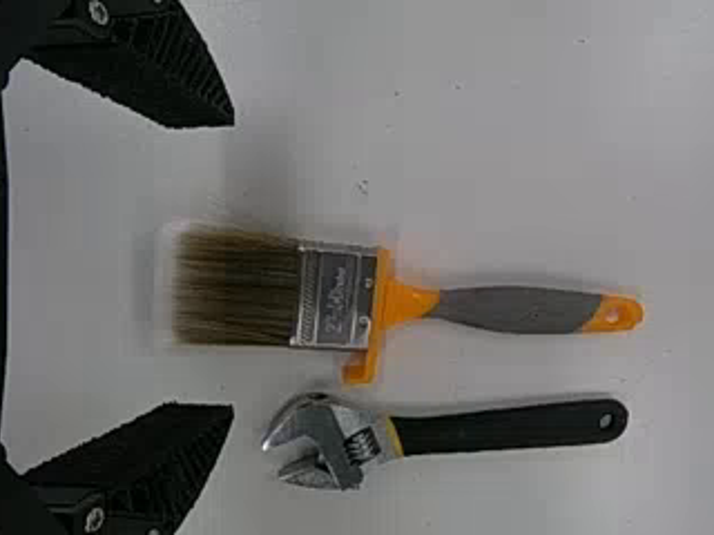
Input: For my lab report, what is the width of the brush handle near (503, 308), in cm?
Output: Around 2.2 cm, I'd say.
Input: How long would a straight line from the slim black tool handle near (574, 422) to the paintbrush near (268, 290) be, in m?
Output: Roughly 0.173 m in a straight line.
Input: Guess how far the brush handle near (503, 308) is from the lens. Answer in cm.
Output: Somewhere near 23.4 cm.
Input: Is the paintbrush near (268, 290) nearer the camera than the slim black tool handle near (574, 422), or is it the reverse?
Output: The paintbrush is closest.
